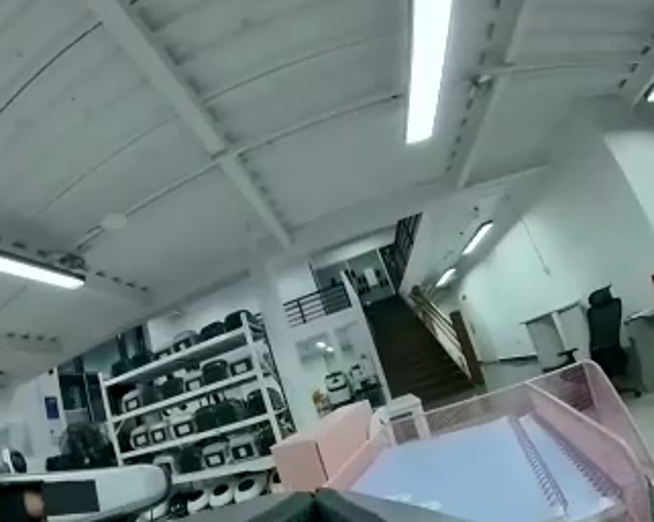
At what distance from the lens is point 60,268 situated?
206.4 cm

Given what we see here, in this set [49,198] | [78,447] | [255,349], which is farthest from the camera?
[78,447]

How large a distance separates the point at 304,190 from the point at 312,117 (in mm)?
912

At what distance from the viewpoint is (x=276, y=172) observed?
268.8cm

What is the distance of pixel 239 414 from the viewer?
8.846 feet

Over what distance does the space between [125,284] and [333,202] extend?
2.623 metres

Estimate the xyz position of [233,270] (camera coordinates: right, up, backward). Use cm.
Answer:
(-111.2, -8.7, -360.7)

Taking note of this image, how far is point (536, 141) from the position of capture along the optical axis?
10.597 ft

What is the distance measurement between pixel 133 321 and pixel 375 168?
355.9 cm

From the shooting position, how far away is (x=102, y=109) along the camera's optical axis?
5.090ft

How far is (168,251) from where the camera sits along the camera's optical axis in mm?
3129

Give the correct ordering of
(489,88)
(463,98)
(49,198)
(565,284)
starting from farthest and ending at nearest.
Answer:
(565,284) > (463,98) > (489,88) > (49,198)

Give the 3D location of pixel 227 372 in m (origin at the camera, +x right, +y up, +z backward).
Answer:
(-1.031, -1.108, -2.906)

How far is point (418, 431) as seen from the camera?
1.376ft

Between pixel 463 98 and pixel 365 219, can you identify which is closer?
pixel 463 98

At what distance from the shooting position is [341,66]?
1.942m

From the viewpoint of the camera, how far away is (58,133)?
151.0 centimetres

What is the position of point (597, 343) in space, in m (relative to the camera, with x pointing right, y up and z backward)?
(2.670, -0.655, -2.398)

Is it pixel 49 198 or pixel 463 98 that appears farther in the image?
pixel 463 98

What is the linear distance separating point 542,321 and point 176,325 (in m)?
5.899

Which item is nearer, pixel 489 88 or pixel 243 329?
pixel 489 88

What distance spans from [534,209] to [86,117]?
15.383ft

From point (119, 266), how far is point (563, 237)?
5139 mm
